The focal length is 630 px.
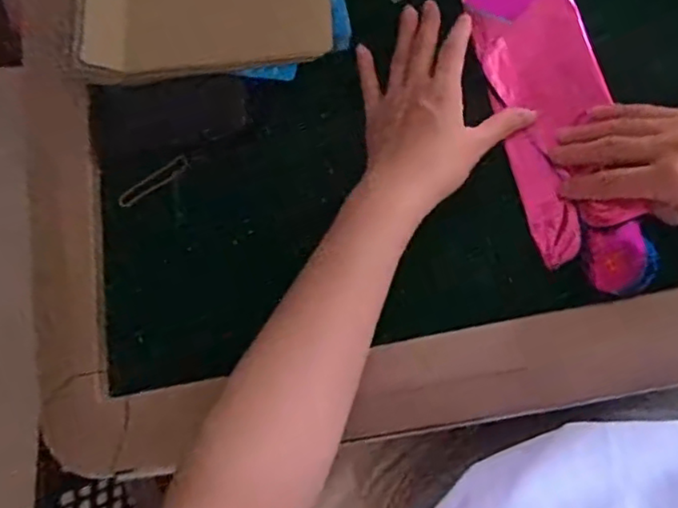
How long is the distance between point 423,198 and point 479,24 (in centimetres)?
14.4

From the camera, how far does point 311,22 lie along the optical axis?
0.450 meters

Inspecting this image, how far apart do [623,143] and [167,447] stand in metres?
0.369

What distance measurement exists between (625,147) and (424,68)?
14.8cm

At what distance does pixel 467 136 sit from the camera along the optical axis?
40.8 cm

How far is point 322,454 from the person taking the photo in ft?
1.255

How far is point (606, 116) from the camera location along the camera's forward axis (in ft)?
1.311

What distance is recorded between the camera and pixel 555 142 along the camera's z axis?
42.5 centimetres

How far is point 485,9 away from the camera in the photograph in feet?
1.433

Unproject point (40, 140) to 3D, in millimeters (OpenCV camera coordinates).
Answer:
(-201, -83, 467)

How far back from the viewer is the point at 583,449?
34.6 cm

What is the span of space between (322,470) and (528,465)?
4.50 inches

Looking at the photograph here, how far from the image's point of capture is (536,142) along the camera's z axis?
0.427m

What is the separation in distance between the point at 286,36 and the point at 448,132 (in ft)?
0.483

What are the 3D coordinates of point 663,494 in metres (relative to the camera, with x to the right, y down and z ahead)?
(0.154, 0.111, 0.295)

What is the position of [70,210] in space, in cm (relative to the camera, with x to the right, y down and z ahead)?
(-18.2, -3.6, 47.6)

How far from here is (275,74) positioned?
0.456 metres
